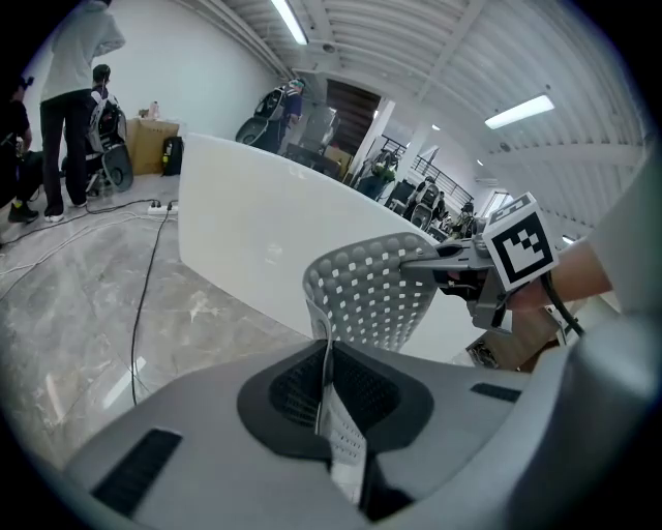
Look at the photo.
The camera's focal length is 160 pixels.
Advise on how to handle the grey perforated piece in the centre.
Hold it gently but securely by its edge, since it looks thin and might bend if squeezed hard.
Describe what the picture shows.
A wide-angle view of a bright indoor space shows a grey perforated piece in front of a curved white partition, a hand-held device with a black-and-white marker cube, and people and equipment in the background.
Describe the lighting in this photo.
The room is brightly lit by long white ceiling lights, with dark vignetting at the corners of the image.
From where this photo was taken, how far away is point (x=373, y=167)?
About 1.993m.
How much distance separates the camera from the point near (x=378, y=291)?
The camera is 0.204m from the point near (x=378, y=291).
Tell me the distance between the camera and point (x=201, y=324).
The depth is 0.449m.
